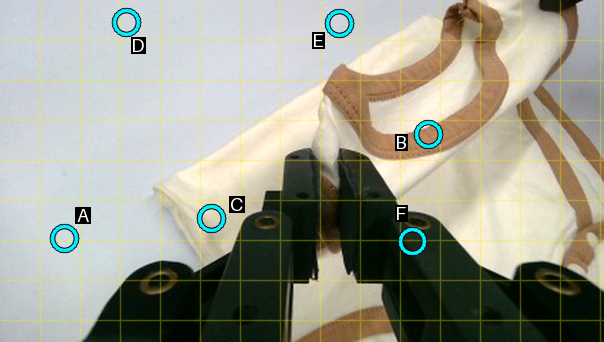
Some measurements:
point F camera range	2.6 inches
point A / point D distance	7.3 inches
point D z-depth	10.0 inches
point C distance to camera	6.8 inches
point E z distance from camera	11.0 inches
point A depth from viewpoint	6.3 inches
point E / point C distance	8.2 inches
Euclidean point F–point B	2.6 inches
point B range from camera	4.7 inches
